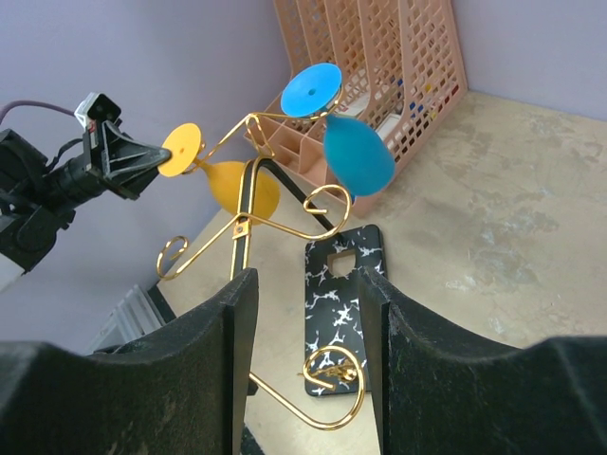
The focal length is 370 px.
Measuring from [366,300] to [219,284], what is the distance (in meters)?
0.68

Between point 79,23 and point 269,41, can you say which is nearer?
point 79,23

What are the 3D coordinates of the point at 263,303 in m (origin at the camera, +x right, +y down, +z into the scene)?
(-0.086, 0.131, 0.686)

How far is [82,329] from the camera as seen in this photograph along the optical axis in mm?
838

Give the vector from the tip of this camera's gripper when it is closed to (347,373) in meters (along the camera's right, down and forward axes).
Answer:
(0.055, 0.186, 0.381)

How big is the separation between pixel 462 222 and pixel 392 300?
1.700 feet

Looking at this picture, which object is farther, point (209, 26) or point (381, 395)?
point (209, 26)

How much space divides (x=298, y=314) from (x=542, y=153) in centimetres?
46.5

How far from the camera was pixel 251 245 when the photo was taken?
2.525ft

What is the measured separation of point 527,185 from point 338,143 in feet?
1.01

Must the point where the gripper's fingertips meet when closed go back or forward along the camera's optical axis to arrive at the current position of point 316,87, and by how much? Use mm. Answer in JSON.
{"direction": "forward", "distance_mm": 256}

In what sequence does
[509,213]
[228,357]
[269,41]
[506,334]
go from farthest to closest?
[269,41] > [509,213] > [506,334] > [228,357]

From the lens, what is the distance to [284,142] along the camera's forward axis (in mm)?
779

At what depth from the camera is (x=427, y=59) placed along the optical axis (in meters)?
0.59

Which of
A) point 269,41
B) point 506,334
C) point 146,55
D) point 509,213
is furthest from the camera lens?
point 269,41

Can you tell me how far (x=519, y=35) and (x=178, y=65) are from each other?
1.927 feet

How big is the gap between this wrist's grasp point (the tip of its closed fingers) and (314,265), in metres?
0.50

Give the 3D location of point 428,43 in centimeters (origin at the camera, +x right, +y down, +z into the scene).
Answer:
(18.3, -29.3, 57.2)

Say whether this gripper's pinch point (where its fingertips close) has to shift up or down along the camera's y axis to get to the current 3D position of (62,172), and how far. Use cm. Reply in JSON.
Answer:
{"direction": "up", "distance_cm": 9.5}

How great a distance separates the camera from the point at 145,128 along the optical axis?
727 mm

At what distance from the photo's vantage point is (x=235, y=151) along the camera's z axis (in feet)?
2.88

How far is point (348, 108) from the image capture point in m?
0.73

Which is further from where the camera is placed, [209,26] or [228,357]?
[209,26]

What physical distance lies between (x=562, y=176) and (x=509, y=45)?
0.21 meters

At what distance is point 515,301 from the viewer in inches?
19.18

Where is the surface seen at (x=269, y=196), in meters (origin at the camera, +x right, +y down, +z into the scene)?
(-0.060, -0.054, 0.562)

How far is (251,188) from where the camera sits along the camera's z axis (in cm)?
40.9
